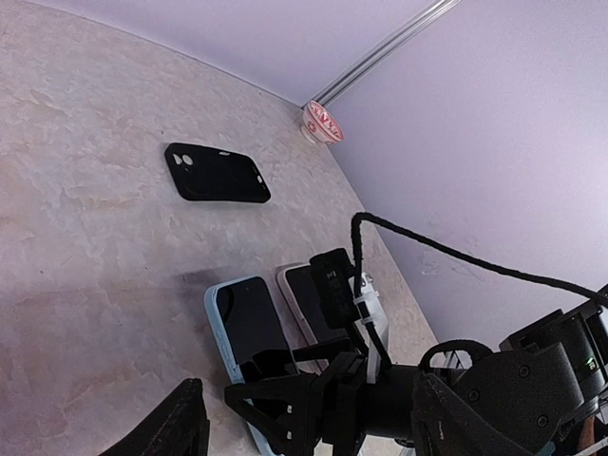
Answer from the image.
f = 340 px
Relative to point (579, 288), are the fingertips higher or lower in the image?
lower
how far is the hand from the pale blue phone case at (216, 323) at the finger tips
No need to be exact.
approximately 16 cm
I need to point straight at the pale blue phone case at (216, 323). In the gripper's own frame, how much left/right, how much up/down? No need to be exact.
left 7 cm and down 8 cm
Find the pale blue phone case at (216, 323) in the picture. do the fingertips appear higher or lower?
lower
